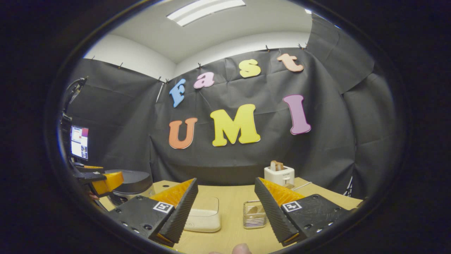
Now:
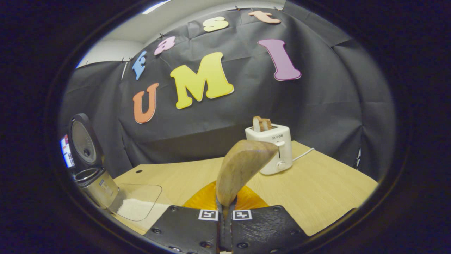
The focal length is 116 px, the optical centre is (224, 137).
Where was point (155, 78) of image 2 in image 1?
[194, 112]
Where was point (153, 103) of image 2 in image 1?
[190, 135]
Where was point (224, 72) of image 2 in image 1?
[255, 123]
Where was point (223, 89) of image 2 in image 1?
[252, 138]
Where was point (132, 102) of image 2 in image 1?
[168, 127]
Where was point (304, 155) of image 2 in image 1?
[303, 186]
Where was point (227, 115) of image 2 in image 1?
[252, 157]
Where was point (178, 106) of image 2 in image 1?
[214, 144]
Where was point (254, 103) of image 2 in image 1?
[273, 150]
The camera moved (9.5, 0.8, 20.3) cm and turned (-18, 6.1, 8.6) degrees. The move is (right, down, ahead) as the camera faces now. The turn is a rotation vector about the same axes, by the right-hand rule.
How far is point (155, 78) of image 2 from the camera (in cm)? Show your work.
Same point in image 1: (194, 112)
Lens distortion: too large to triangulate
Depth by eye ~ 65.7 cm
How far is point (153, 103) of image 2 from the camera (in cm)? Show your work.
Same point in image 1: (190, 135)
Lens distortion: too large to triangulate
Depth by eye ~ 67.8 cm
